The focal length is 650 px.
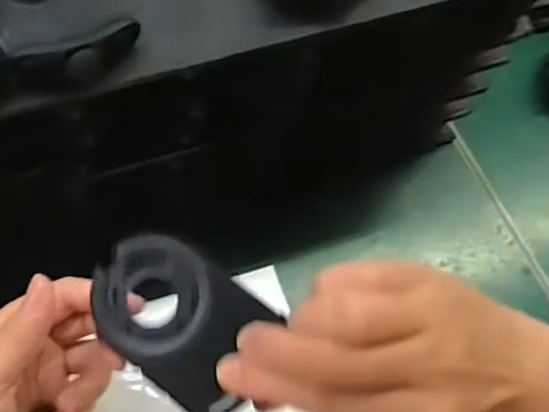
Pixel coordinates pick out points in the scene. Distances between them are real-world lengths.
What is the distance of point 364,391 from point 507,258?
0.261 metres

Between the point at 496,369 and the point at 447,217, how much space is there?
0.712 feet

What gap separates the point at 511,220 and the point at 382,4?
213 mm

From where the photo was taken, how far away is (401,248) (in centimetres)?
45.5

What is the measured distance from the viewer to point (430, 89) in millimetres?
425

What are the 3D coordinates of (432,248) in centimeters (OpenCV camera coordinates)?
(10.5, 3.0, 46.1)

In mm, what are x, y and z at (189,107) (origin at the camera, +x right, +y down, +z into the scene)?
(-44, -50, 338)

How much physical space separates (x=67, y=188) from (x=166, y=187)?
0.202 feet

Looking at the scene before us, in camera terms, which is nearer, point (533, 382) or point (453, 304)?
point (453, 304)

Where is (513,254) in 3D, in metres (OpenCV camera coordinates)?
(0.159, 0.035, 0.466)

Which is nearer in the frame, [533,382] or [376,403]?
[376,403]

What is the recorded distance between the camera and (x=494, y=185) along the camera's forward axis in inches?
19.42

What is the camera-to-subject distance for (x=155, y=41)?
305 millimetres

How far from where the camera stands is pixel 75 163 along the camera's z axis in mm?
345

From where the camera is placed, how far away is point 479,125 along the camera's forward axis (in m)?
0.507

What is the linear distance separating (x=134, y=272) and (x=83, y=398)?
3.34 inches

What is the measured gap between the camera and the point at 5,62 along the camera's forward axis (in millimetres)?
270

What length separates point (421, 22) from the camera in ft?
1.144

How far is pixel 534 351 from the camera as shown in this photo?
28.5 cm

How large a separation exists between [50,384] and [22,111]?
143 millimetres
